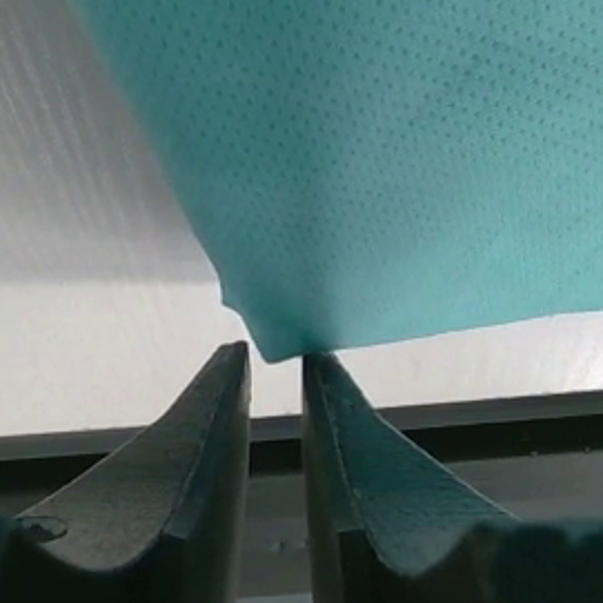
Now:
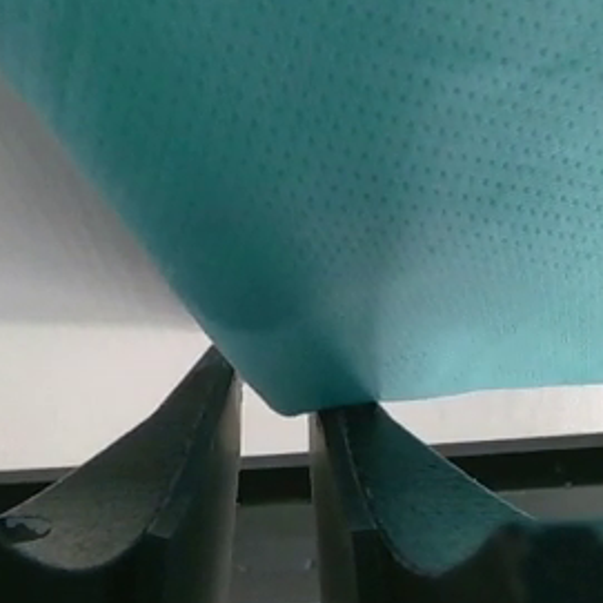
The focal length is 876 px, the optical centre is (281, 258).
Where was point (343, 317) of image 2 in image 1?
[338, 233]
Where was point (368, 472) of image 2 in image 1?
on the gripper
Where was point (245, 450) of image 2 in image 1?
hidden
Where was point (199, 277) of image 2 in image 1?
[205, 187]
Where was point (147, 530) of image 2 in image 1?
on the gripper
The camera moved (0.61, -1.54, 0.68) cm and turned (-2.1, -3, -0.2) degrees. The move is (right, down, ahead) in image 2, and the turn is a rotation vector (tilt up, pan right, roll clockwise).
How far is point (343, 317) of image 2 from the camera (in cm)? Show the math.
Match in image 1: (338, 233)
Lens distortion: small
Corrected for the turn = (338, 233) rotated by (2.1, 3, 0.2) degrees = (385, 201)
Parallax in y = 201 - 317 = -116 px
Pixels from centre = 201 - 258 = -57 px
Depth = (focal length · move down - pixels from centre · move ahead) / parallax = (876 · (-1.54) - (-57) · 0.68) / (-116) = (-1349.04 - (-38.76)) / (-116) = -1310.28 / (-116) = 11.3 cm
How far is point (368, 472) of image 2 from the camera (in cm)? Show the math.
Match in image 1: it moves with the camera, so can't triangulate
Estimated depth ≈ 8.9 cm
